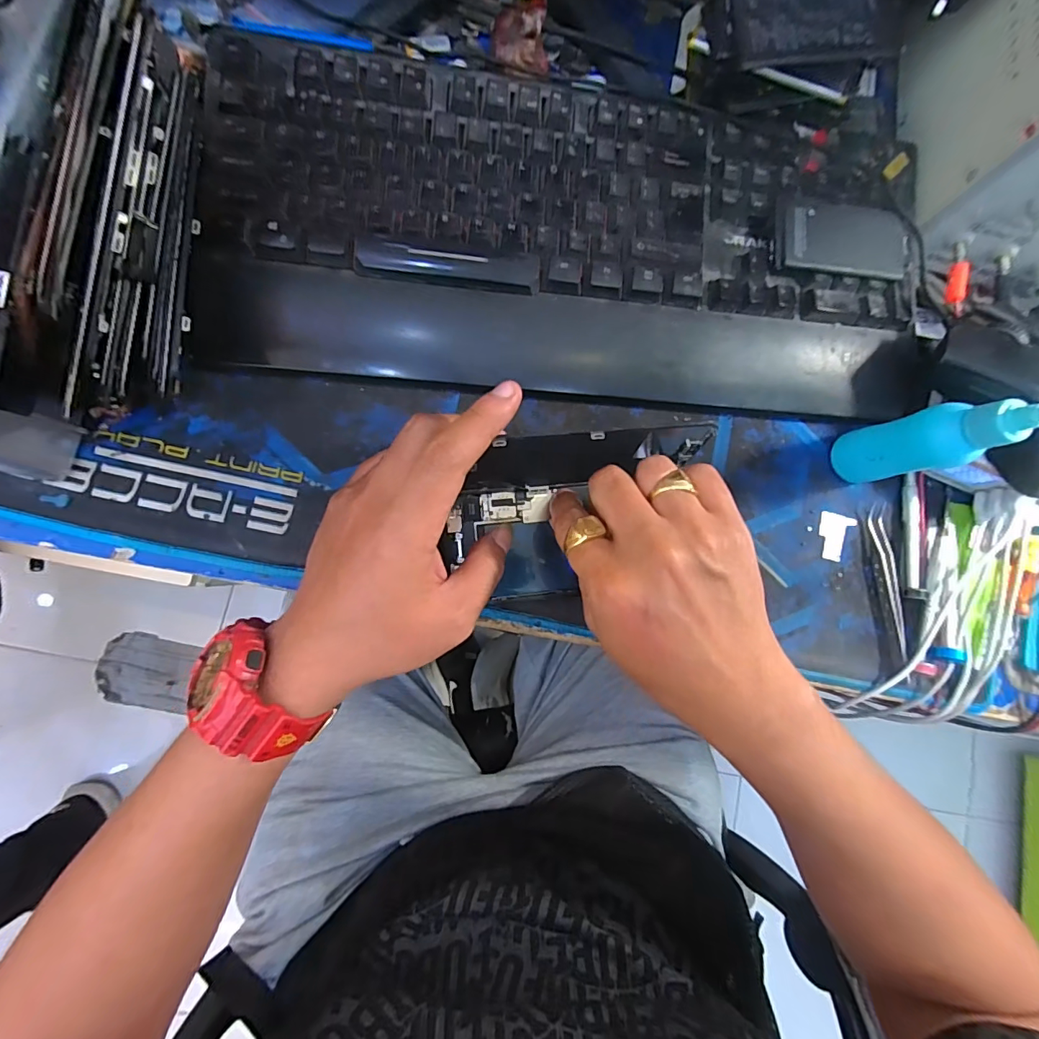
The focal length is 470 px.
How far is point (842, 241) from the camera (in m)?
0.288
